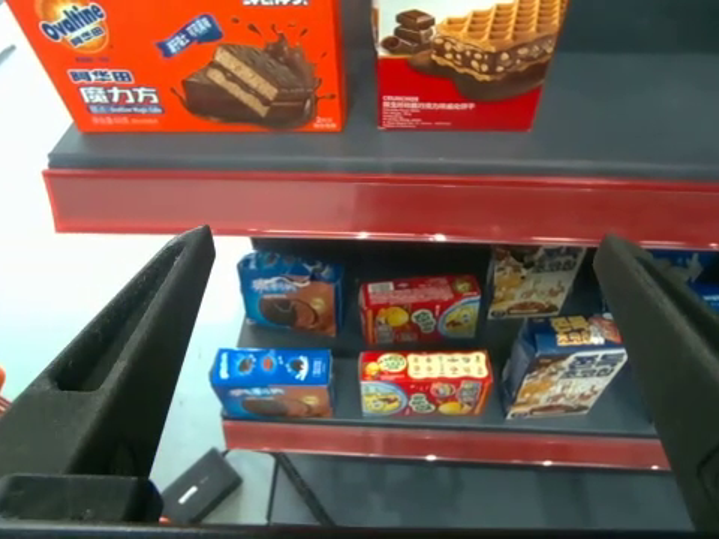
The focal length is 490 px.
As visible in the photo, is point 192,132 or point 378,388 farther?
point 378,388

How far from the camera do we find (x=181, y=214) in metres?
0.301

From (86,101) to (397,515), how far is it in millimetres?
740

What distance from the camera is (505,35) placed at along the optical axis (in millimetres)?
260

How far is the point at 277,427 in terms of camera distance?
576 mm

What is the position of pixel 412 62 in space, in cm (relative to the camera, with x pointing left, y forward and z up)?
(-2.9, 27.1, 11.3)

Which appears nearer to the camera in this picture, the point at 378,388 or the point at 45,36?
the point at 45,36

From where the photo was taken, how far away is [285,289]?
58.8cm

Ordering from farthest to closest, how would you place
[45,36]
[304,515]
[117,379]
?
[304,515] > [45,36] > [117,379]

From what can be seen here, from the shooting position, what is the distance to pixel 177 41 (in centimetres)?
26.5

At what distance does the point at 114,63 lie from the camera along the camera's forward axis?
278 millimetres

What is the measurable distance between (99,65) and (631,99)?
33.0 cm

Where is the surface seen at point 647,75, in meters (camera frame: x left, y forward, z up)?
(-0.204, 0.351, 0.137)

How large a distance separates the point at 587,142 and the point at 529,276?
1.021ft

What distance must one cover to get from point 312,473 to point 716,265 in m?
0.663

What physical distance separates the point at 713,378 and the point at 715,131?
295 millimetres

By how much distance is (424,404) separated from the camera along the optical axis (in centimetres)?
56.9

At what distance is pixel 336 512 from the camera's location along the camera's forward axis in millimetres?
803

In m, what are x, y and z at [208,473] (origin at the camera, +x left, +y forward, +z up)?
(0.279, 0.915, -0.377)

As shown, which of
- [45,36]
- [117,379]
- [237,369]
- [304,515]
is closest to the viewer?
[117,379]

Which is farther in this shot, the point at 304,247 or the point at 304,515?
the point at 304,515

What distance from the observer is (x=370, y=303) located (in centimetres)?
57.8

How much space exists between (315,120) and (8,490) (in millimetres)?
264
